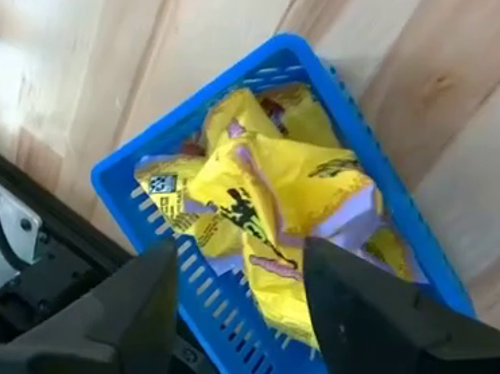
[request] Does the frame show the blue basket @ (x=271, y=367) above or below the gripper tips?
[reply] Below.
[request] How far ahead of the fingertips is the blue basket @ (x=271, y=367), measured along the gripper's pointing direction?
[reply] 7.6cm.
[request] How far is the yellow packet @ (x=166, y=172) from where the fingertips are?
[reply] 8.7cm.
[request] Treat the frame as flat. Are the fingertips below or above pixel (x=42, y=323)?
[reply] Above.
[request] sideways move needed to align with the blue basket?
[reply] Right: 2.4cm.
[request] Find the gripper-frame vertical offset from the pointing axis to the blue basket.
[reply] Down: 10.8cm.
